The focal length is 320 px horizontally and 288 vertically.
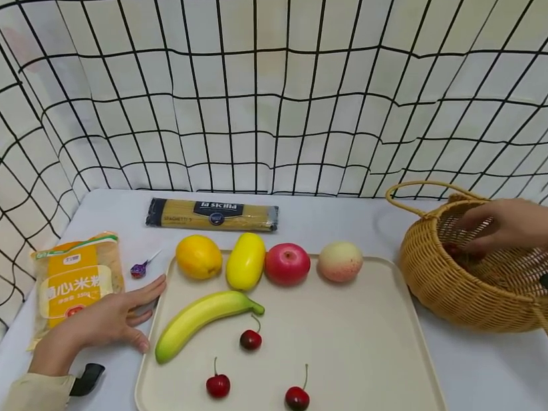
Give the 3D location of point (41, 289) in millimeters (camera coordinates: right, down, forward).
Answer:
(-379, 154, 495)

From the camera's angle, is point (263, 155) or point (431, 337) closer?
point (431, 337)

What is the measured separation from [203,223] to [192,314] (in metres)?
0.22

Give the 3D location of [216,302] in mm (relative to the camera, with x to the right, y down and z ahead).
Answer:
(-92, 170, 505)

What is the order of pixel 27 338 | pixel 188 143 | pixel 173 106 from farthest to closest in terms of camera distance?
pixel 188 143, pixel 173 106, pixel 27 338

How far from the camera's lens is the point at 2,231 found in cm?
46.5

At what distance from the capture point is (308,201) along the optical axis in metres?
0.74

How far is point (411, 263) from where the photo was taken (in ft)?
1.83

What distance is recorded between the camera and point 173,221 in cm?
64.6

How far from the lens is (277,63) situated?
0.54 meters

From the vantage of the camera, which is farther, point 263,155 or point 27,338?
point 263,155

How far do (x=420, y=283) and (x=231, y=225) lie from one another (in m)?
0.35

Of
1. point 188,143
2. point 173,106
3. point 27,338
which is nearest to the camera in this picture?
point 27,338

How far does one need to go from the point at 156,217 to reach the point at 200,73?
31.7 cm

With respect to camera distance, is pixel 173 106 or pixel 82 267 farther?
pixel 173 106

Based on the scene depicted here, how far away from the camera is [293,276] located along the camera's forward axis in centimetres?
56.3

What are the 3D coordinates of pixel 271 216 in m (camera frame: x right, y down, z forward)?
(-0.007, 0.025, 0.669)

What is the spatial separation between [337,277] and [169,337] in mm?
294

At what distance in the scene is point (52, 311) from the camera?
47.0cm

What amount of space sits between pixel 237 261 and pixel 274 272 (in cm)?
6.7

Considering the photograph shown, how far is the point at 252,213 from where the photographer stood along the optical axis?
2.185 feet

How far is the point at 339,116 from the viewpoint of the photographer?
626mm

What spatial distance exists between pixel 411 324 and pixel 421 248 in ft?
0.47
